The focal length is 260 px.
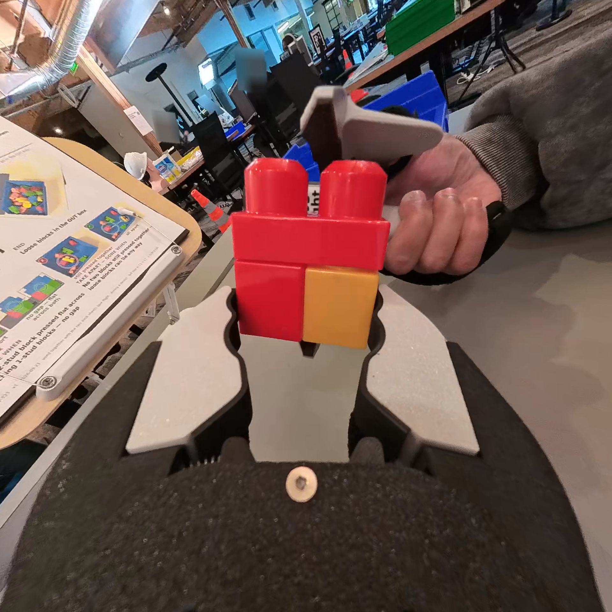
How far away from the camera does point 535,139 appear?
0.183m

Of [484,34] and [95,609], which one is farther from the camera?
[484,34]

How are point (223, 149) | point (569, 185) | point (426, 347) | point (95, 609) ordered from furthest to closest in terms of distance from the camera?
point (223, 149), point (569, 185), point (426, 347), point (95, 609)

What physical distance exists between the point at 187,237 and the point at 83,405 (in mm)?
394

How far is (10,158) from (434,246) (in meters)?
0.481

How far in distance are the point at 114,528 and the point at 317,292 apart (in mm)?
91

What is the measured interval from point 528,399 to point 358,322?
0.139 meters

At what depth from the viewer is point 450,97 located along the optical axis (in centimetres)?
245.4

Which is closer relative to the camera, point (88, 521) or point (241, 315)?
point (88, 521)

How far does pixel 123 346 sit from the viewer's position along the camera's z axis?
8.075ft

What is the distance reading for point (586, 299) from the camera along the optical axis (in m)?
0.186

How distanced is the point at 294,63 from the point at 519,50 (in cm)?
222.4

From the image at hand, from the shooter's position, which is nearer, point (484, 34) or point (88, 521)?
point (88, 521)

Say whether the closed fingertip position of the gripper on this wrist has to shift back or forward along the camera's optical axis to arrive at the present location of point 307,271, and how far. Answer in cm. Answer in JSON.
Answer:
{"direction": "back", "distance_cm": 3.2}

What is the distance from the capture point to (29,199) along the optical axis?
300mm

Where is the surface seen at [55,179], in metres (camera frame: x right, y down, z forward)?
(-0.313, -0.158, 0.321)

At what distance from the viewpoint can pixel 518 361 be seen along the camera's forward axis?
0.597 feet

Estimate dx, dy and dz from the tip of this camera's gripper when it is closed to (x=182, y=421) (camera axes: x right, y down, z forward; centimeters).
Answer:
(-3.0, 3.8, -7.9)

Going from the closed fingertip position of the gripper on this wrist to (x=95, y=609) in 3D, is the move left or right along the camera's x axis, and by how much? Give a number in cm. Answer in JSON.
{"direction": "left", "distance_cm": 2.8}

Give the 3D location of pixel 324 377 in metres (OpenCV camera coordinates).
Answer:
(0.018, 0.071, 0.255)

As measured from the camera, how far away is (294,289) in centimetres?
11.5

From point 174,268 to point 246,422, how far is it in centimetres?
32.4

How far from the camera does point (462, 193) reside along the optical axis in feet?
0.599

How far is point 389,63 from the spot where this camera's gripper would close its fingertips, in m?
1.667

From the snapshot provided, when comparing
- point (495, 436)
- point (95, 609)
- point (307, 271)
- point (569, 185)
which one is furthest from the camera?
point (569, 185)

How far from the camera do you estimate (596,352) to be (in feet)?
0.537

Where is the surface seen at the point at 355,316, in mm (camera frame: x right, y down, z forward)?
(22, 5, 117)
